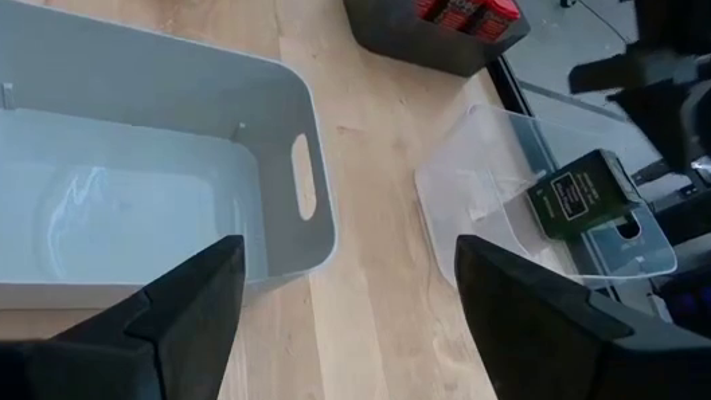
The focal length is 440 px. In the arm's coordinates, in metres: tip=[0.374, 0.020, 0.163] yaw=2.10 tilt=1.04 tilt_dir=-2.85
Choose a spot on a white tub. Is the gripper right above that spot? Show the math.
White tub: pixel (89, 202)
Where the gripper would land: (209, 381)
Error right in the picture ≈ -0.087 m
Error up in the picture ≈ 0.090 m
Picture right, in the arm's axes = (cos(yaw), sin(yaw)) = (cos(2.10), sin(2.10)) = (-0.505, 0.863)
Picture up, in the arm's axes = (-sin(yaw), cos(yaw)) = (-0.863, -0.505)
Move = error right · picture right + error up · picture up = -0.087 · (-0.505, 0.863) + 0.090 · (-0.863, -0.505) = (-0.034, -0.121) m
Target = tip + move = (0.374, 0.020) + (-0.034, -0.121) = (0.340, -0.101) m
Length of the move = √((-0.034)² + (-0.121)²) = 0.126 m
Lined up (within 0.02 m)? 0.126 ≥ 0.02, so no
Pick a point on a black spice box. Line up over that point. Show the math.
Black spice box: pixel (579, 195)
Where the gripper would land: (209, 381)
Error right in the picture ≈ 0.312 m
Error up in the picture ≈ 0.177 m
Picture right, in the arm's axes = (cos(yaw), sin(yaw)) = (cos(2.10), sin(2.10)) = (-0.505, 0.863)
Picture up, in the arm's axes = (-sin(yaw), cos(yaw)) = (-0.863, -0.505)
Move = error right · picture right + error up · picture up = 0.312 · (-0.505, 0.863) + 0.177 · (-0.863, -0.505) = (-0.310, 0.180) m
Target = tip + move = (0.374, 0.020) + (-0.310, 0.180) = (0.064, 0.200) m
Length of the move = √((-0.310)² + 0.180²) = 0.358 m
Lined up before moving (within 0.02 m)? 0.358 ≥ 0.02, so no
